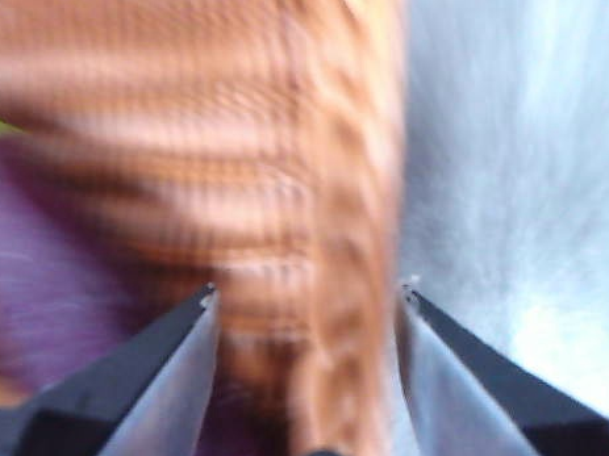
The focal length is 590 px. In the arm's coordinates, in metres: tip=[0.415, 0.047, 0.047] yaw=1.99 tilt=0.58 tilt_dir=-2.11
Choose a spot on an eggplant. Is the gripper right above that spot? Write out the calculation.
Eggplant: pixel (3, 264)
Spot straight below the gripper: (325, 296)
Error right in the picture ≈ -0.088 m
Error up in the picture ≈ 0.005 m
Picture right, in the arm's axes = (cos(yaw), sin(yaw)) = (cos(1.99), sin(1.99)) = (-0.407, 0.913)
Picture up, in the arm's axes = (-sin(yaw), cos(yaw)) = (-0.913, -0.407)
Move = error right × picture right + error up × picture up = -0.088 × (-0.407, 0.913) + 0.005 × (-0.913, -0.407) = (0.031, -0.082) m
Goal = tip + move = (0.415, 0.047) + (0.031, -0.082) = (0.446, -0.035) m
Length of the move = √(0.031² + (-0.082)²) = 0.088 m
Lined up (within 0.02 m)? 0.088 ≥ 0.02, so no
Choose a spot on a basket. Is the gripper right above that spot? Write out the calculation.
Basket: pixel (282, 108)
Spot straight below the gripper: (325, 296)
Error right in the picture ≈ -0.020 m
Error up in the picture ≈ 0.051 m
Picture right, in the arm's axes = (cos(yaw), sin(yaw)) = (cos(1.99), sin(1.99)) = (-0.407, 0.913)
Picture up, in the arm's axes = (-sin(yaw), cos(yaw)) = (-0.913, -0.407)
Move = error right × picture right + error up × picture up = -0.020 × (-0.407, 0.913) + 0.051 × (-0.913, -0.407) = (-0.038, -0.039) m
Goal = tip + move = (0.415, 0.047) + (-0.038, -0.039) = (0.377, 0.008) m
Length of the move = √((-0.038)² + (-0.039)²) = 0.054 m
Lined up (within 0.02 m)? 0.054 ≥ 0.02, so no
